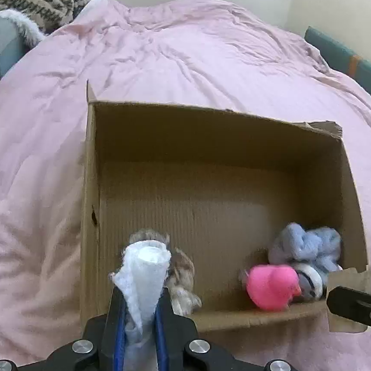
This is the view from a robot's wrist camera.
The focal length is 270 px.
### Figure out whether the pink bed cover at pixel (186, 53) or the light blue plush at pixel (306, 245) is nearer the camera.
light blue plush

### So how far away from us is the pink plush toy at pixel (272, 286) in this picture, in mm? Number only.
213

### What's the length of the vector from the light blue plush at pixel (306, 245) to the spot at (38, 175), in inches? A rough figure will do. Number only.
14

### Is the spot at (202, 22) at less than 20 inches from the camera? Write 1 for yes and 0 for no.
0

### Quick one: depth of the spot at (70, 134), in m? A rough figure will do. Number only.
0.40

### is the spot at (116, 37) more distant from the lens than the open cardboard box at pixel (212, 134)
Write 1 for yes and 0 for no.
1

